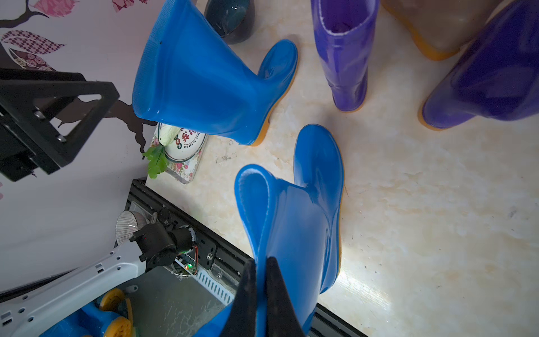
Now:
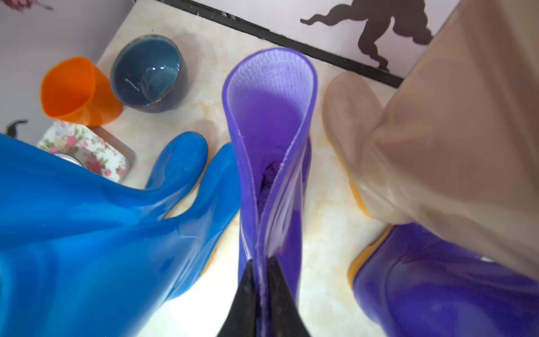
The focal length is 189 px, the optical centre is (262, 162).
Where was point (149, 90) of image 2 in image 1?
[228, 30]
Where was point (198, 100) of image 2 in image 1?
[264, 24]
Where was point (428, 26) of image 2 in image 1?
out of view
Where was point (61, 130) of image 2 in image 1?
hidden
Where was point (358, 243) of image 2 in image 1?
[426, 86]
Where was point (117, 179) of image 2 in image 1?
hidden
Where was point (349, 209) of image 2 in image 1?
[414, 61]
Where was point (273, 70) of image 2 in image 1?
out of view
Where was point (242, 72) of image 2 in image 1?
out of view
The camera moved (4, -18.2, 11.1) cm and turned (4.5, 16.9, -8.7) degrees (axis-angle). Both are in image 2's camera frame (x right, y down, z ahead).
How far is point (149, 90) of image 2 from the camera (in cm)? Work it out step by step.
In image 1: (228, 30)
Lens distortion: small, but non-square pixels can throw off triangulation
Estimated depth: about 40.1 cm
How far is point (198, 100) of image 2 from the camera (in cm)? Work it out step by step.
In image 1: (264, 24)
Lens distortion: small, but non-square pixels can throw off triangulation
Estimated depth: about 39.6 cm
